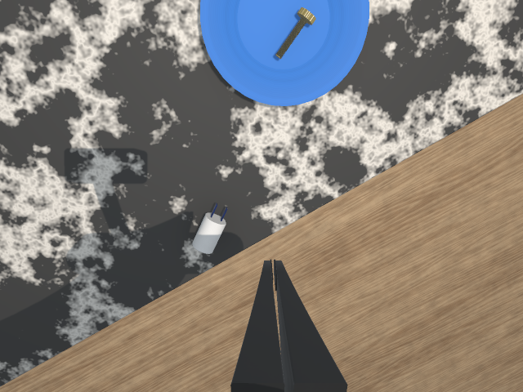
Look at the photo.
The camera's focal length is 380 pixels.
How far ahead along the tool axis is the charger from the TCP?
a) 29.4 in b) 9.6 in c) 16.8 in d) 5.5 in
b
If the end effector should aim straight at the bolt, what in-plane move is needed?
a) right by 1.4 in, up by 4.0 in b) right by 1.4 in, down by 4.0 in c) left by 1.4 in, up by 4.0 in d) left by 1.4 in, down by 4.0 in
a
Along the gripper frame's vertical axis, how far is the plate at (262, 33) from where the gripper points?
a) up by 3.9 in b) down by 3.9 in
a
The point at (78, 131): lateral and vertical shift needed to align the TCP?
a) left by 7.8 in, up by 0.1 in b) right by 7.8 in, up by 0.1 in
a
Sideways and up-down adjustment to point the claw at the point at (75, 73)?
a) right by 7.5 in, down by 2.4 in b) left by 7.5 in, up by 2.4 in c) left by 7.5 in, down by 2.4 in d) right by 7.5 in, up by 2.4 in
b
